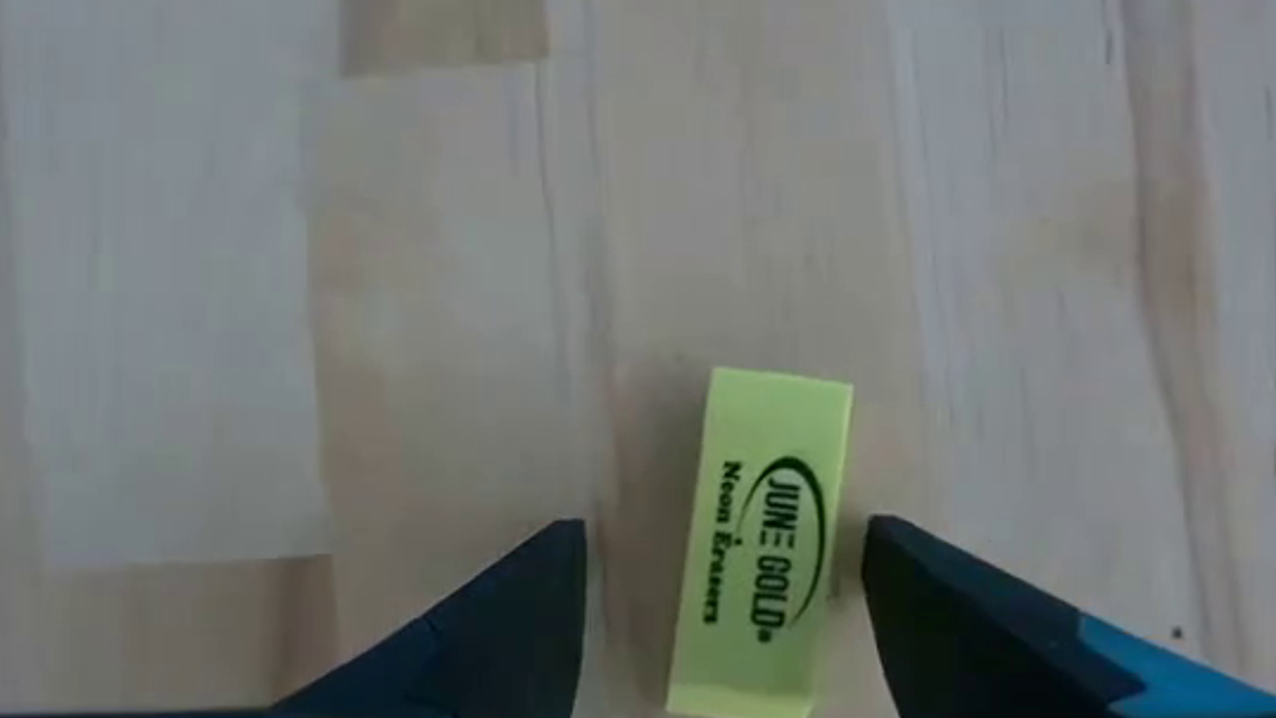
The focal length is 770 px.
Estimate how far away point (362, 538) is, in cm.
10.9
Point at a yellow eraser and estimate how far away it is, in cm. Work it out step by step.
Location: (761, 543)
Endpoints: (689, 539), (833, 559)
Apparent span = √((833 - 689)² + (559 - 539)²) = 145 px
Physical span ≈ 1.9 cm
Depth = focal length × physical span / apparent span = 770 × 1.9 / 145 = 10.1 cm
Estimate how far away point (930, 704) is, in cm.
8.7
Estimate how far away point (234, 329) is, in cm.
11.0
